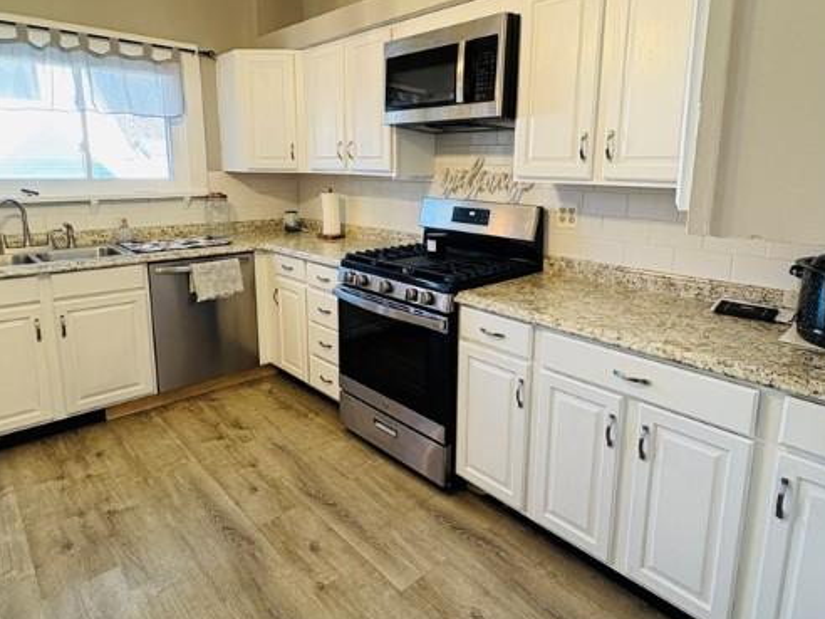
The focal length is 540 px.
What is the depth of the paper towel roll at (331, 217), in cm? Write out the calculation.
Opposite edges: (331, 189), (332, 240)
Physical size: about 34.4 cm
Size in pixels = sqrt((332 - 331)^2 + (240 - 189)^2) = 51 px
Depth = focal length * physical size / size in pixels = 540 * 34.4 / 51 = 364.2 cm
